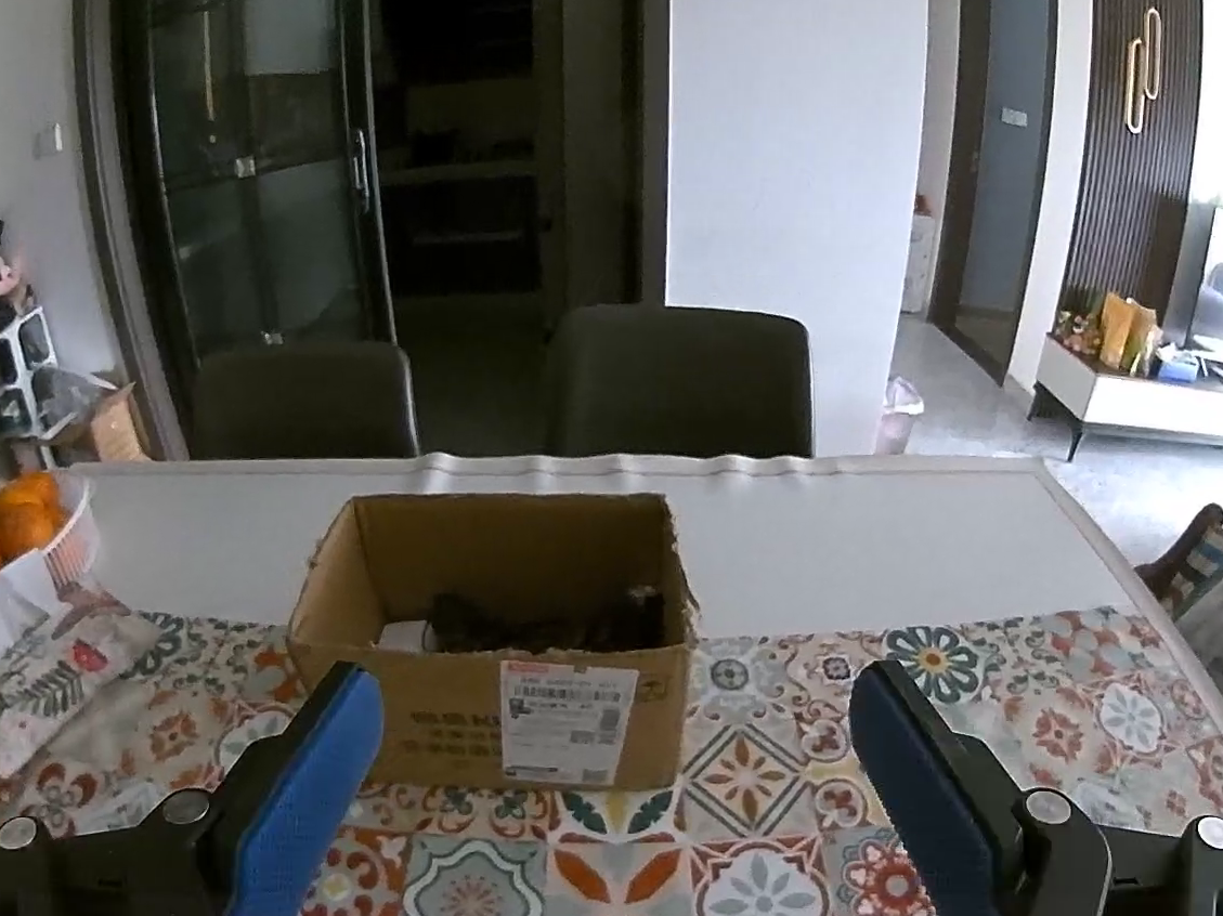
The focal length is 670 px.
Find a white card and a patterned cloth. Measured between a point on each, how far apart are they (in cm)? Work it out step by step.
White card: at (566, 717), depth ≈ 37.5 cm
Patterned cloth: at (770, 859), depth ≈ 38.3 cm
Difference across the image ≈ 17.1 cm
Depth difference = 38.3 - 37.5 = 0.8 cm
Straight-line distance = sqrt(difference across the image^2 + depth difference^2) = sqrt(17.1^2 + 0.8^2) = 17.1 cm
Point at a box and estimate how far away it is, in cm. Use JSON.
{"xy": [524, 555], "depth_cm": 49.0}
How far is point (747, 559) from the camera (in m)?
0.645
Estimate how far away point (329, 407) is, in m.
0.834
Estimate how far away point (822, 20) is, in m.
1.158
